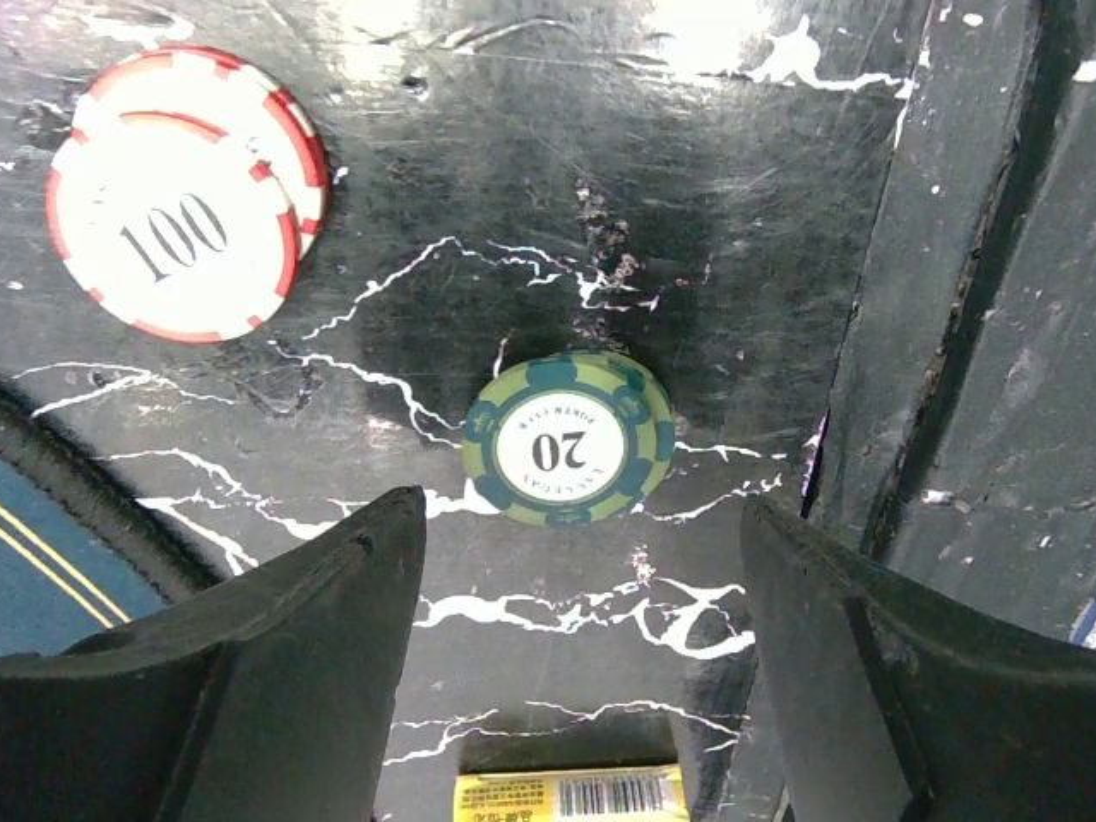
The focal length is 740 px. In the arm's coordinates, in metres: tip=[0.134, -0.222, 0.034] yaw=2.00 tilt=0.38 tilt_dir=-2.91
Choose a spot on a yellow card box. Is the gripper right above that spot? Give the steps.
Yellow card box: pixel (632, 792)
Spot straight below the gripper: (576, 480)
Offset right in the image ≈ 0.016 m
Offset up in the image ≈ -0.110 m
Image right, in the arm's axes = (cos(yaw), sin(yaw)) = (cos(2.00), sin(2.00)) = (-0.416, 0.909)
Image up, in the arm's axes = (-sin(yaw), cos(yaw)) = (-0.909, -0.416)
Move = offset right × image right + offset up × image up = 0.016 × (-0.416, 0.909) + (-0.110) × (-0.909, -0.416) = (0.093, 0.060) m
Goal = tip + move = (0.134, -0.222) + (0.093, 0.060) = (0.227, -0.162) m
Length of the move = √(0.093² + 0.060²) = 0.111 m
Lined up (within 0.02 m)? 0.111 ≥ 0.02, so no
